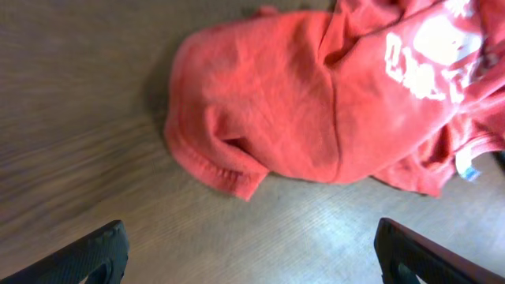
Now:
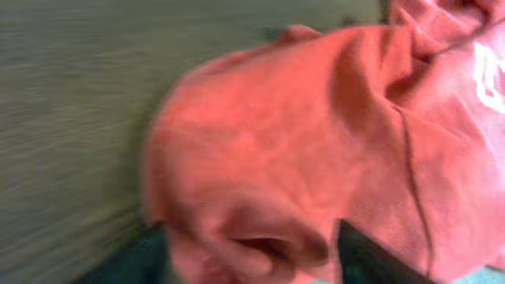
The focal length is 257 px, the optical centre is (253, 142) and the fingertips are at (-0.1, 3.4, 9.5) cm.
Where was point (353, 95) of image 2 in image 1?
[302, 58]
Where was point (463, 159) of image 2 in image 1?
[368, 109]
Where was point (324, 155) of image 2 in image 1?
[281, 96]
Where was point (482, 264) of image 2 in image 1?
[371, 173]
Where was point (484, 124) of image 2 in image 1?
[386, 89]
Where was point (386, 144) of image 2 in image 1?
[321, 93]
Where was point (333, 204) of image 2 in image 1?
[286, 126]
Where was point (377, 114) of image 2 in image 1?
[317, 73]
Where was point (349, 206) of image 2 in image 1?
[295, 129]
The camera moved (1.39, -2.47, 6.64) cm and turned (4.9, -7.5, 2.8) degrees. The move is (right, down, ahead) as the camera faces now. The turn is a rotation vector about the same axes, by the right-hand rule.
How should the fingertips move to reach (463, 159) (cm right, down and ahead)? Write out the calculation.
Match in image 1: (368, 109)
Lens distortion: small
Corrected for the turn = (368, 109) rotated by (-4.9, 7.5, -2.8) degrees = (409, 123)
Shift in x = 409 - 463 = -54 px
Pixels from centre = 409 - 253 = 156 px
Depth = (focal length * move right - pixels from centre * move ahead) / shift = (257 * 1.39 - 156 * 6.64) / (-54) = (357.23 - 1035.84) / (-54) = -678.61 / (-54) = 12.6 cm
Right of the camera = (x - centre x) * depth / focal length = (463 - 253) * 12.6 / 257 = 10.3 cm
Down from the camera = (y - centre y) * depth / focal length = (159 - 142) * 12.6 / 257 = 0.8 cm
From the fingertips = (right, down, depth) - fingertips = (10.3, 0.8, 12.6) - (-0.1, 3.4, 9.5) = (10.4, -2.6, 3.1) cm
Between the fingers? no
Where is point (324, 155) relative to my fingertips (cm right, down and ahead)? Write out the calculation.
Match in image 1: (281, 96)
Lens distortion: small
Corrected for the turn = (281, 96) rotated by (-4.9, 7.5, -2.8) degrees = (313, 115)
Shift in y = 115 - 155 = -40 px
Pixels from centre = 115 - 142 = -27 px
Depth = (focal length * move down - pixels from centre * move ahead) / shift = (257 * (-2.47) - (-27) * 6.64) / (-40) = (-634.79 - (-179.28)) / (-40) = -455.51 / (-40) = 11.4 cm
Right of the camera = (x - centre x) * depth / focal length = (324 - 253) * 11.4 / 257 = 3.1 cm
Down from the camera = (y - centre y) * depth / focal length = (155 - 142) * 11.4 / 257 = 0.6 cm
From the fingertips = (right, down, depth) - fingertips = (3.1, 0.6, 11.4) - (-0.1, 3.4, 9.5) = (3.2, -2.8, 1.9) cm
Between the fingers? no
